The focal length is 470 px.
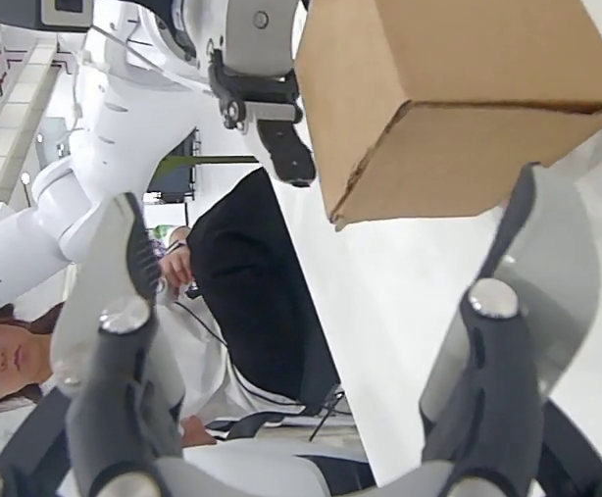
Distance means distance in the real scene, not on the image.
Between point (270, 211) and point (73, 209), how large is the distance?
0.383 meters

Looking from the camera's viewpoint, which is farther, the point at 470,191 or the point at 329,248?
the point at 329,248

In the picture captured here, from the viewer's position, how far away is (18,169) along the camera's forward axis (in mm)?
5669

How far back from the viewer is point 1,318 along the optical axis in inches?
37.82

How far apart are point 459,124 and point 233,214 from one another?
2.471 ft

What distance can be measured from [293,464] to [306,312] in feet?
1.136

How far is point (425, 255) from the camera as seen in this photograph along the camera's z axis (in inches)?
10.93

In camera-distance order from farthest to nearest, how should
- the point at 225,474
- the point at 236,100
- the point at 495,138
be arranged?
the point at 225,474
the point at 236,100
the point at 495,138

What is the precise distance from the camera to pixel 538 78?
0.125m

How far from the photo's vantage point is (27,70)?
234.67 inches

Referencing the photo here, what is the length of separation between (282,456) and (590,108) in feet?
1.890

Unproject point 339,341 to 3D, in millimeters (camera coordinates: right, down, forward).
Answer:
(37, 85, 459)

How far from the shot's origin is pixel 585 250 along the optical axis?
84mm

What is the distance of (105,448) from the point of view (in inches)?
2.75

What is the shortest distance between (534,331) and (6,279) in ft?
1.944

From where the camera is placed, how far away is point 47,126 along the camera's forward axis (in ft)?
19.102

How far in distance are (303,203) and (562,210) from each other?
0.449 metres

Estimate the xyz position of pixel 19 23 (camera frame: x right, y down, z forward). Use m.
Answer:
(-0.123, -0.098, 0.194)

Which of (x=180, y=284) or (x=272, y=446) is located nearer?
(x=272, y=446)

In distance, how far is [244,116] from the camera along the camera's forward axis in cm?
22.8

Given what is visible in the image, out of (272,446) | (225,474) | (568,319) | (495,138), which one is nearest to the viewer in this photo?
(568,319)

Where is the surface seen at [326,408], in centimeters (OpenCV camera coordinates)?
(5.6, 33.3, 104.7)

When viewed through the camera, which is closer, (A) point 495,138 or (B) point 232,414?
(A) point 495,138
